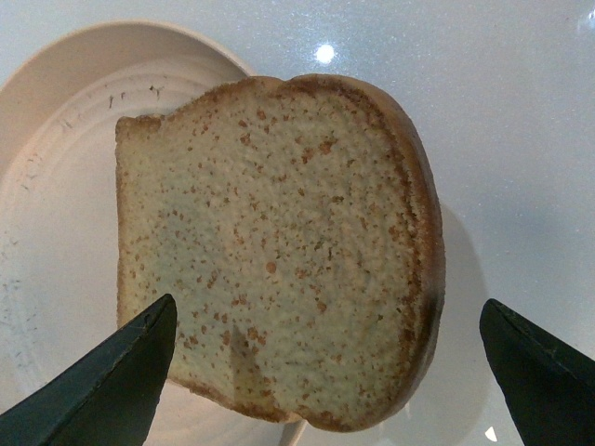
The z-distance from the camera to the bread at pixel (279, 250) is 11 centimetres.
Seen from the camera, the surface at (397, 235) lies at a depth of 9 centimetres.
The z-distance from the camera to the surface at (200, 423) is 17 centimetres.
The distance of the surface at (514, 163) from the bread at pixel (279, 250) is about 10 centimetres.
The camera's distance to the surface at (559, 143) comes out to 14 centimetres.
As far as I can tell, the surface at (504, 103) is 14 centimetres from the camera.
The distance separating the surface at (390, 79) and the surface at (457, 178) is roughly 5 centimetres.
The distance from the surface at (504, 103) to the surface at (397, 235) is 9 centimetres.
